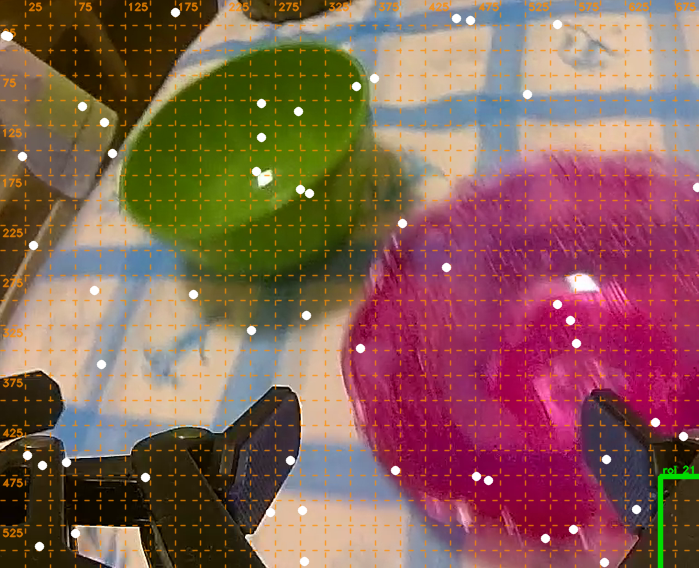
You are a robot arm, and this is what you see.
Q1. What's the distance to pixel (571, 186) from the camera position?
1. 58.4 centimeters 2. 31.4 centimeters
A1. 2.

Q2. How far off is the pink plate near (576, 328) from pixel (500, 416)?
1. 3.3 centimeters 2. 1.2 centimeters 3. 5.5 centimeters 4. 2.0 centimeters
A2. 3.

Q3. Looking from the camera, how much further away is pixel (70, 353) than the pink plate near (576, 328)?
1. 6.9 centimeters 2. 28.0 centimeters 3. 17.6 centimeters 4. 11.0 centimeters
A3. 4.

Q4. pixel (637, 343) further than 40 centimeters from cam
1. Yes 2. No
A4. 2.

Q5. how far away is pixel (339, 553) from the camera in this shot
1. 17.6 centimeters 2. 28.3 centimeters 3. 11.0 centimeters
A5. 2.

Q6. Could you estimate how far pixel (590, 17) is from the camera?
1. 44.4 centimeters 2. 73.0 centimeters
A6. 1.

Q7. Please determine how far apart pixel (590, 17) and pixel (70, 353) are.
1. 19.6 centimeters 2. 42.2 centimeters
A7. 2.

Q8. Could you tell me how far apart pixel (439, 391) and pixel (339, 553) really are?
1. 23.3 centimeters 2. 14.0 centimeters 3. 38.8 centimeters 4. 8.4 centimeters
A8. 4.

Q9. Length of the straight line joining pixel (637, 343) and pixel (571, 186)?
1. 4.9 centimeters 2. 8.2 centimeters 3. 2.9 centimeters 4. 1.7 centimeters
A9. 2.

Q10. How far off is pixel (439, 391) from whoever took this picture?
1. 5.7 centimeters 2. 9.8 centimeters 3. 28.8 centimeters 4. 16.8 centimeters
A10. 3.

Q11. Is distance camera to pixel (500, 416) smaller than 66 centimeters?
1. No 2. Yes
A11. 2.

